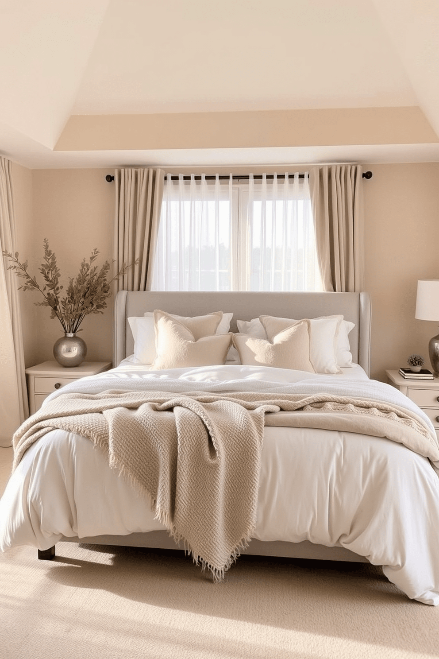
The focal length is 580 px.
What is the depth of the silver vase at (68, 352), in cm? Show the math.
Opposite edges: (53, 350), (87, 350)
True size: about 27.1 cm
Size in pixels = 87 - 53 = 34 px
Depth = focal length * true size / size in pixels = 580 * 27.1 / 34 = 462.3 cm
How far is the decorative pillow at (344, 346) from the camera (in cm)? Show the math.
Opposite edges: (346, 321), (343, 367)
True size: about 34.5 cm
Size in pixels = sqrt((346 - 343)^2 + (367 - 321)^2) = 46 px
Depth = focal length * true size / size in pixels = 580 * 34.5 / 46 = 435.0 cm
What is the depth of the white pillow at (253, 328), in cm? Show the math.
Opposite edges: (237, 328), (264, 328)
True size: about 20.1 cm
Size in pixels = 264 - 237 = 27 px
Depth = focal length * true size / size in pixels = 580 * 20.1 / 27 = 431.8 cm
